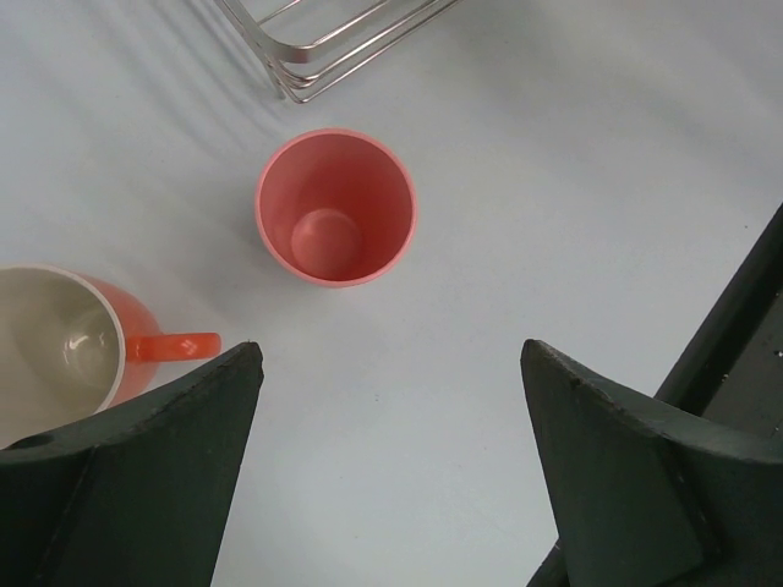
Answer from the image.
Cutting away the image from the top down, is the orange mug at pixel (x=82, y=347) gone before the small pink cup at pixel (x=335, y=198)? No
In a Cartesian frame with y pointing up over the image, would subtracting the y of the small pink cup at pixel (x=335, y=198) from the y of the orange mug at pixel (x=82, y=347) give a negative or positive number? Negative
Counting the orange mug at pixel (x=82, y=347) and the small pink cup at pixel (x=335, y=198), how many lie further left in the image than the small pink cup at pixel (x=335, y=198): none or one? One
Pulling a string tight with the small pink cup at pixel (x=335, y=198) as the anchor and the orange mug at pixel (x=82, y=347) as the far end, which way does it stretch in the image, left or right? Left
